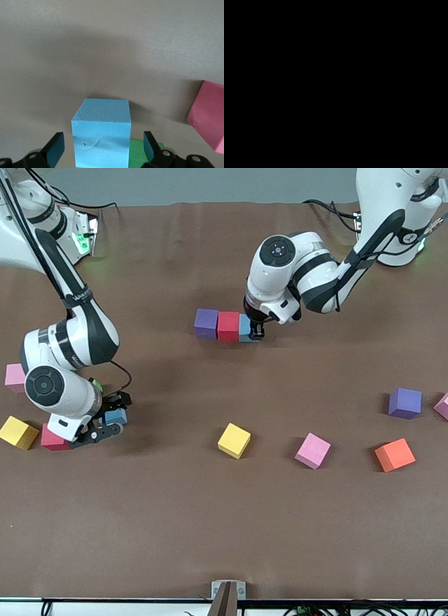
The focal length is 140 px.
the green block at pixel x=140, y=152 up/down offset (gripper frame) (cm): 3.4 down
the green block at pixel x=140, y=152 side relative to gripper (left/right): right
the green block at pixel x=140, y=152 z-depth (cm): 18.3
